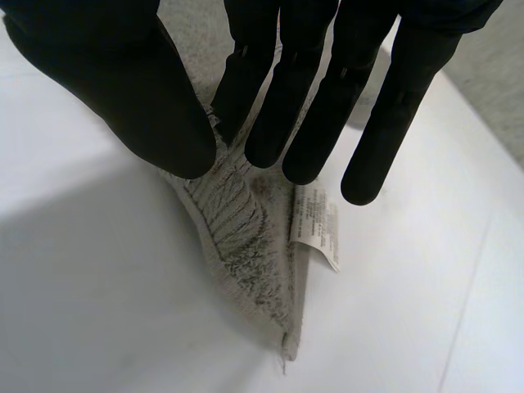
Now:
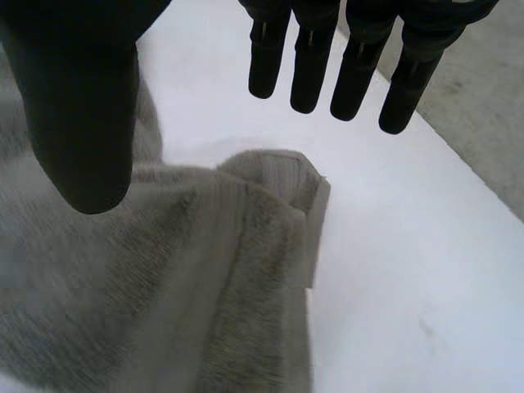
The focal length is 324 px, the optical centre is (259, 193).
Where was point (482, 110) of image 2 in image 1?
out of view
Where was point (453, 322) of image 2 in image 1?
[397, 189]
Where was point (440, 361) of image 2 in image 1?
[378, 222]
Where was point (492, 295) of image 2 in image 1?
[440, 175]
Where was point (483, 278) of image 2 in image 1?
[433, 159]
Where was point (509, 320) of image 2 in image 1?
[454, 200]
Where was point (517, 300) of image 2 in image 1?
[464, 184]
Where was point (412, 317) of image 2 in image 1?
hidden
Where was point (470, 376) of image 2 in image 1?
[409, 241]
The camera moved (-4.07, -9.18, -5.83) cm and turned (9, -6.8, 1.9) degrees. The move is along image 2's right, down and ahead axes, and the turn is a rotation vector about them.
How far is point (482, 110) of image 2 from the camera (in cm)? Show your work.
Match in image 1: out of view, so can't triangulate
Depth ~ 53.9 cm
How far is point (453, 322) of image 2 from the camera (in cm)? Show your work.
Match in image 1: (397, 189)
Lens distortion: small
Corrected for the turn = (397, 189) rotated by (-9, 6.8, -1.9) degrees = (447, 236)
Parallax in y = 236 - 322 = -86 px
Pixels from centre = 236 - 193 = 43 px
Depth = (focal length * move down - pixels from centre * move ahead) / parallax = (324 * (-9.18) - 43 * (-5.83)) / (-86) = (-2974.32 - (-250.69)) / (-86) = -2723.63 / (-86) = 31.7 cm
